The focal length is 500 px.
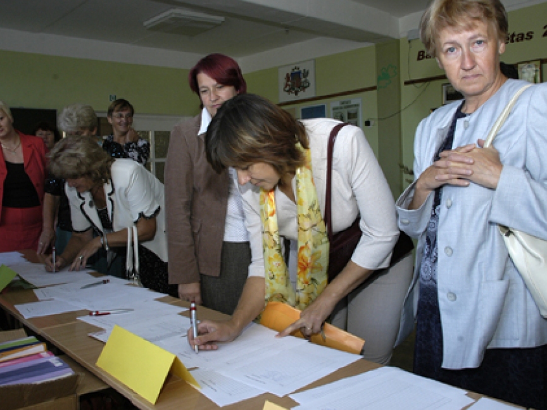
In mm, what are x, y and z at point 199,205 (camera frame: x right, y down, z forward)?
(-304, 4, 2067)

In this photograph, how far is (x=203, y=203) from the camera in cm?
205

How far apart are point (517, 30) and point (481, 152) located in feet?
16.4

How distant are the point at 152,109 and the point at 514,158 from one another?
279 inches

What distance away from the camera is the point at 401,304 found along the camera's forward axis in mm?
1551

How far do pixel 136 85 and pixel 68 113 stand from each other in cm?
450

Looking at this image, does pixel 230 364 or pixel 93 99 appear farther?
pixel 93 99

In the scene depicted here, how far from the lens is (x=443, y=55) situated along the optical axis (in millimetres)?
1231

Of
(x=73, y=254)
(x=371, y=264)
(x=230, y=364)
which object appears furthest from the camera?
(x=73, y=254)

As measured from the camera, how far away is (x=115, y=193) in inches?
97.2

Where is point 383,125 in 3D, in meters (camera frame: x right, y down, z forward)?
(1.42, -1.02, 6.50)

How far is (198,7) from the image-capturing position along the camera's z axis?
17.6 ft

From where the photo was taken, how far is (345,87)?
6922 mm

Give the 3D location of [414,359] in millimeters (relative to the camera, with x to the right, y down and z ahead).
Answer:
(370, 405, 1318)

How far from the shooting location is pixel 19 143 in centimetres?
353

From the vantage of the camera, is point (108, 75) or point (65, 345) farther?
point (108, 75)

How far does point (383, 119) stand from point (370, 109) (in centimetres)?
27

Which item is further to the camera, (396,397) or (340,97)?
(340,97)

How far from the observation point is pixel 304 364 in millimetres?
1172

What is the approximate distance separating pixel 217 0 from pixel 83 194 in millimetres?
2563

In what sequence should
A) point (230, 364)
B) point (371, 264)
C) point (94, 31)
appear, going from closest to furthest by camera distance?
point (230, 364)
point (371, 264)
point (94, 31)

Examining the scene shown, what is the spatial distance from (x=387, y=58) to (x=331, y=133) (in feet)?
17.6

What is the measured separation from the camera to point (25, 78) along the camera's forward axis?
20.8ft
